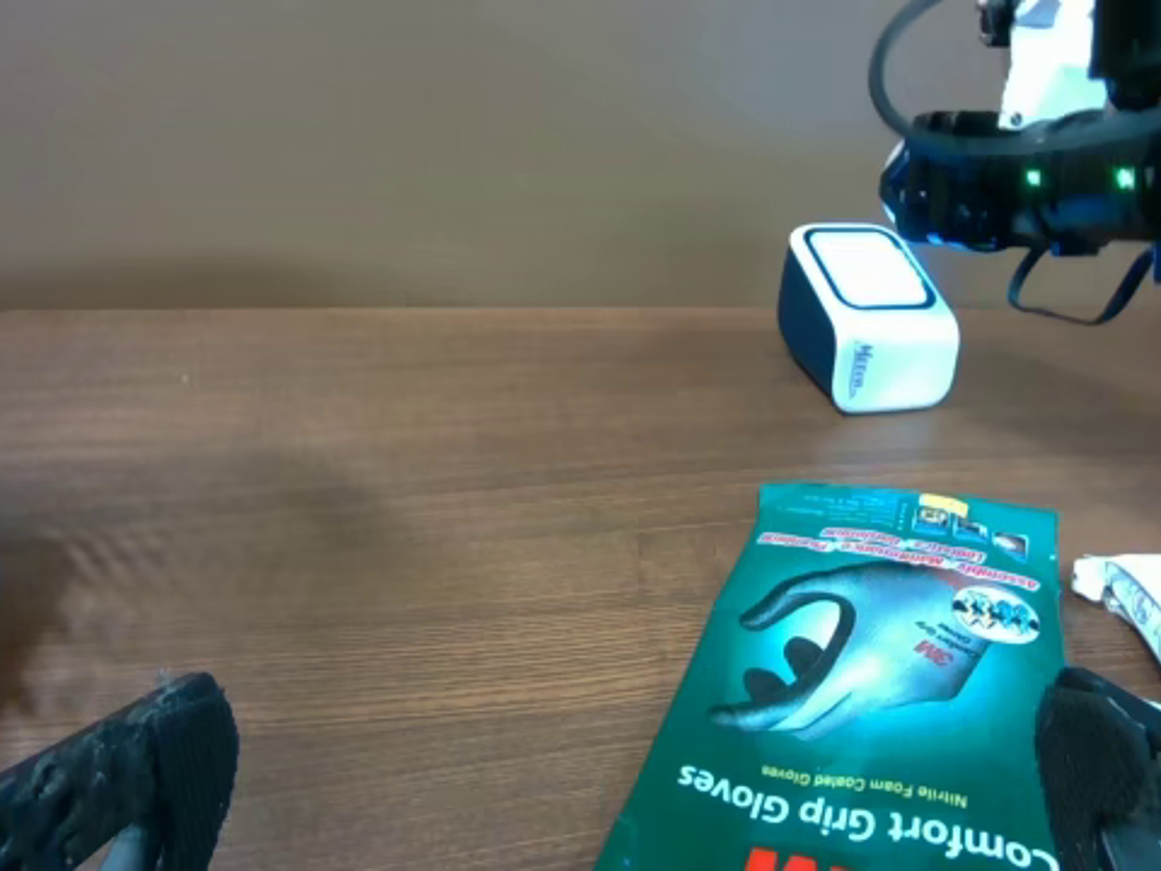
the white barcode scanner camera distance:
47.8 cm.
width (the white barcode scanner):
11.3 cm.
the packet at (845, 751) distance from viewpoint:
25.8 cm.
